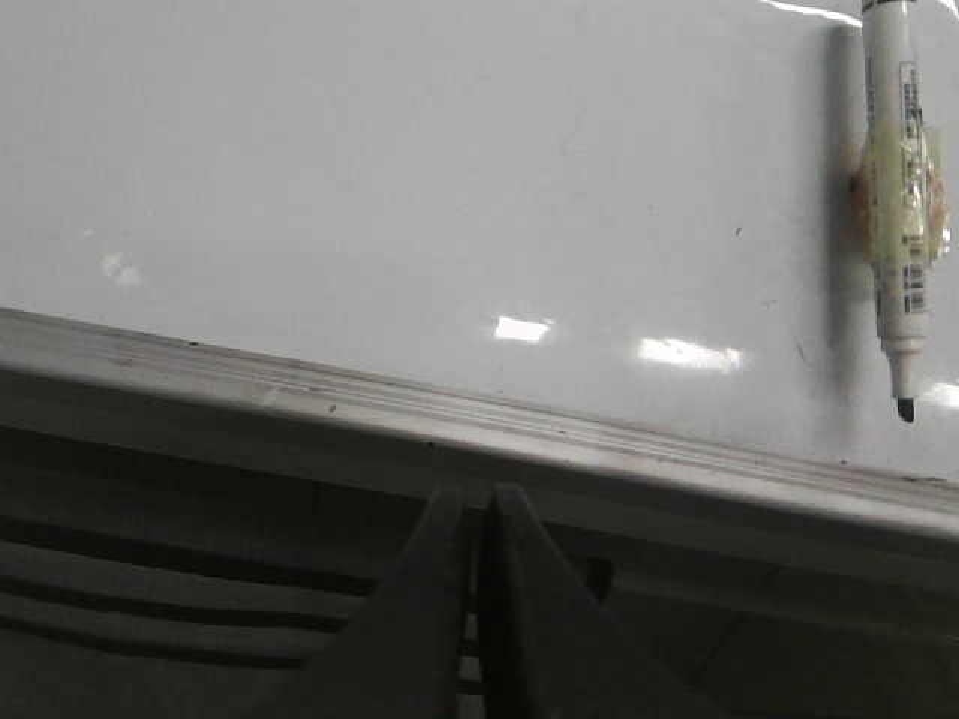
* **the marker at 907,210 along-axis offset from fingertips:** 12.8 cm
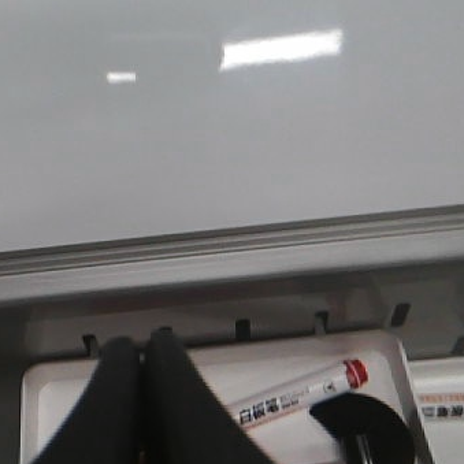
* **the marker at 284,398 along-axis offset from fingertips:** 18.7 cm
